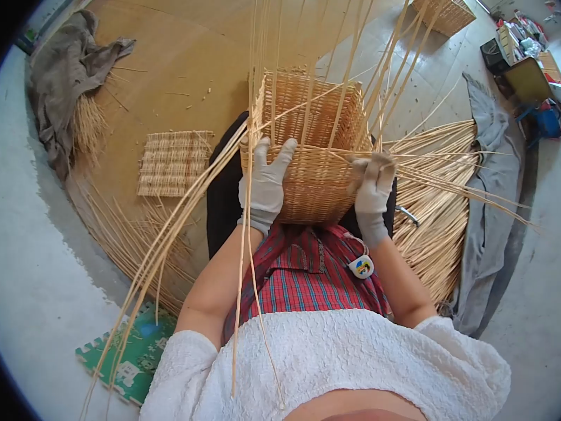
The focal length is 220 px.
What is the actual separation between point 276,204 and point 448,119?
3.723 feet

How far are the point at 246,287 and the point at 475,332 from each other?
1.307m

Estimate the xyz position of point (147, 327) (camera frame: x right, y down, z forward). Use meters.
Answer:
(-0.502, 0.427, 0.600)

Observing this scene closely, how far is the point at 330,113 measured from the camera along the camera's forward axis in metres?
0.635

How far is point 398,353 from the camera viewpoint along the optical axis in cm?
18.6

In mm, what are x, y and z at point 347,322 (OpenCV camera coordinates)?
(85, 147, 247)

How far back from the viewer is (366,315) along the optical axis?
25.7cm

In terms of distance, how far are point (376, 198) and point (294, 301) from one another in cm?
24.1

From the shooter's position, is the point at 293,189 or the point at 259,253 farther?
the point at 293,189

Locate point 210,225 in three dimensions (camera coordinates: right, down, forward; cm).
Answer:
(-16.9, 3.6, 50.5)

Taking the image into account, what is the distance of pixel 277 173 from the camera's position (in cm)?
38.9

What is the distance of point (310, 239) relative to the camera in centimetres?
52.7

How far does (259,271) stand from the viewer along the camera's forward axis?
461 millimetres

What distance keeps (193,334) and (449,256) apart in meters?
1.096

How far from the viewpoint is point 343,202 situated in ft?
1.851

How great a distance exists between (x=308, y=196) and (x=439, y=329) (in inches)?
16.84

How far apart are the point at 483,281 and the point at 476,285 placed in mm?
122

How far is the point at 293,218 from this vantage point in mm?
653

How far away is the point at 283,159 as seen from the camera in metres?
0.384
